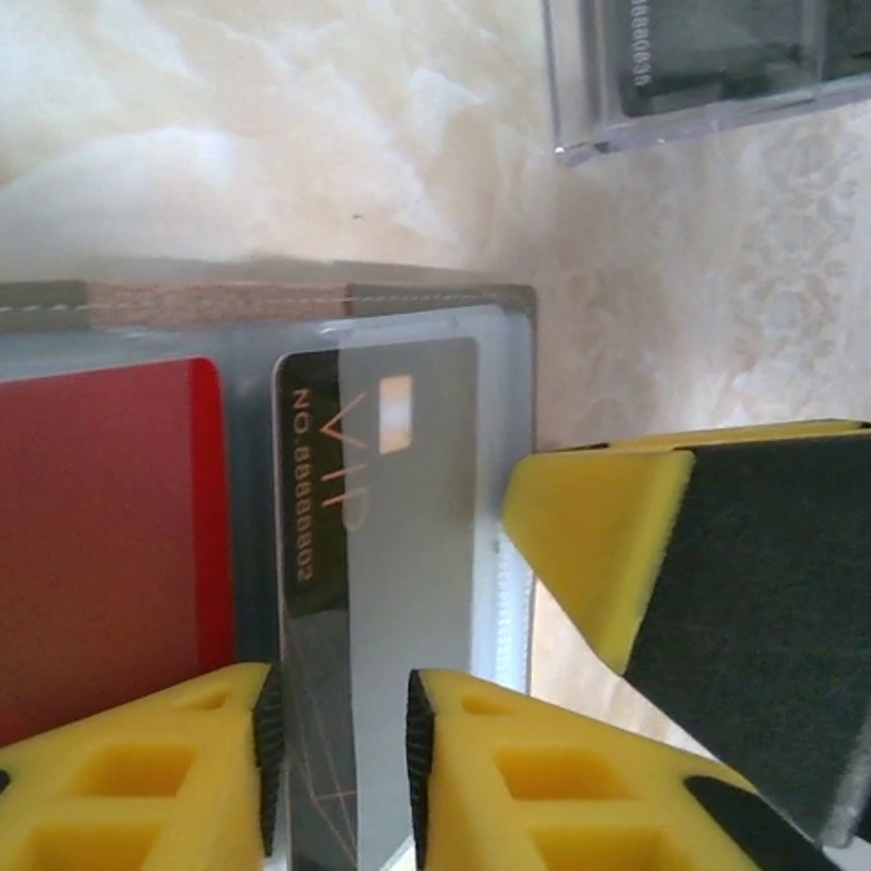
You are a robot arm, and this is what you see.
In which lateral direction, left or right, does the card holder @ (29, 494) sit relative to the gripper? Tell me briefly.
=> Left, no doubt.
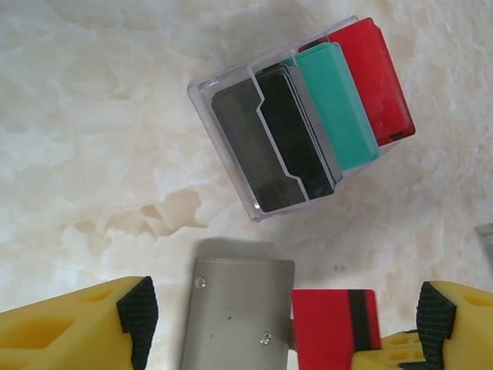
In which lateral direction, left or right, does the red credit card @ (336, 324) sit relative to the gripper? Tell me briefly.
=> Right, no doubt.
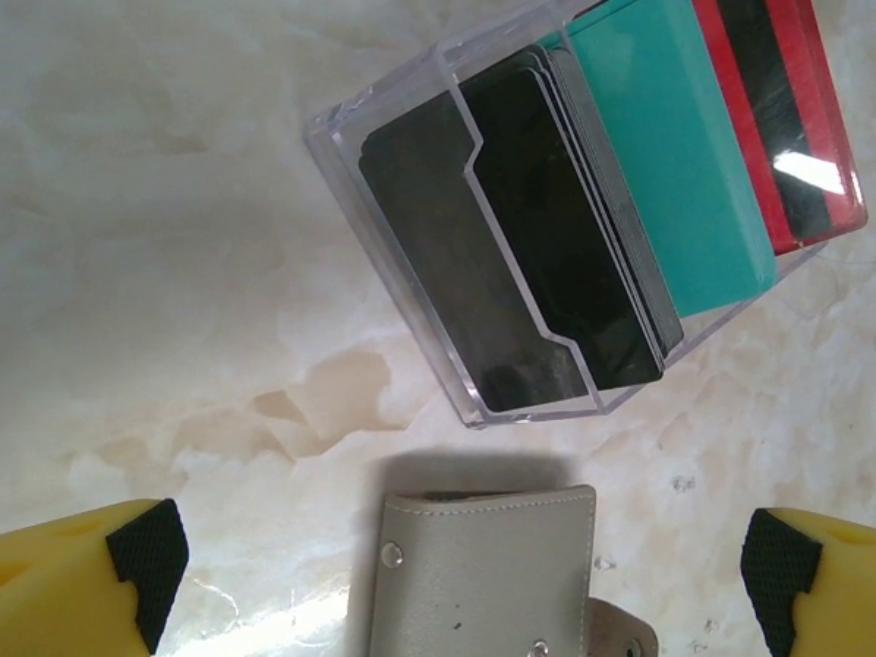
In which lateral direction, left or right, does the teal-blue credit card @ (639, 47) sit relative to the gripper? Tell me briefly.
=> Right, no doubt.
